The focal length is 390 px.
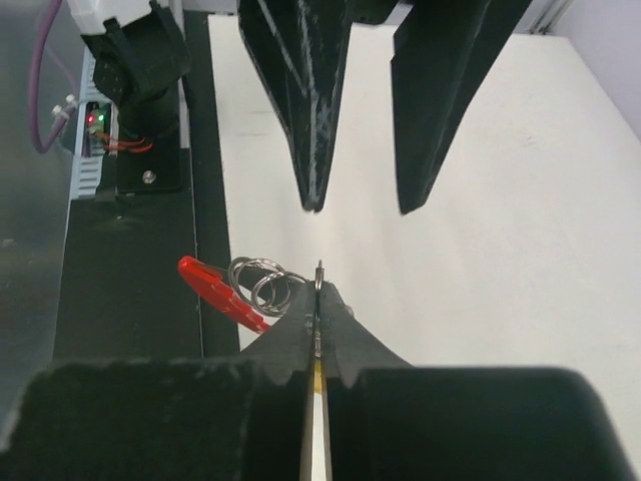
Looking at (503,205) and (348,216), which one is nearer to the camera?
(348,216)

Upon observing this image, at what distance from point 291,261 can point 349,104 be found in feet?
0.896

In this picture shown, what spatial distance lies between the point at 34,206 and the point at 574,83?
87.3 centimetres

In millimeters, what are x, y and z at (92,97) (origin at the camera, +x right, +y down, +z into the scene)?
(-292, -188, 492)

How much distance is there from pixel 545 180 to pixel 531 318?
0.233 m

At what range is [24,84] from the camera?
48.0cm

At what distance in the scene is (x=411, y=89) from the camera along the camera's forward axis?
0.461 feet

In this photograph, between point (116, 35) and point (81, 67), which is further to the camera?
point (81, 67)

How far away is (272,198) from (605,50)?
709 millimetres

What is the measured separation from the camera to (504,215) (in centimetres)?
52.9

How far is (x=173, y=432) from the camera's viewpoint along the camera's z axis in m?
0.031

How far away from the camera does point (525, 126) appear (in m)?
0.631

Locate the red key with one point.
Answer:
[212, 288]

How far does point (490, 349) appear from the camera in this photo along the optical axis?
1.416 feet

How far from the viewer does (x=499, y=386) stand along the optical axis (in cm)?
3.3

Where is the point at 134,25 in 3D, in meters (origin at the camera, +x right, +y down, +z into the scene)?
(-0.168, -0.197, 0.347)

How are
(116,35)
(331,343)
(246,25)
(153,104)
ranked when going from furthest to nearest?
(153,104), (116,35), (246,25), (331,343)

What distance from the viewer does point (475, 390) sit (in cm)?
3.3
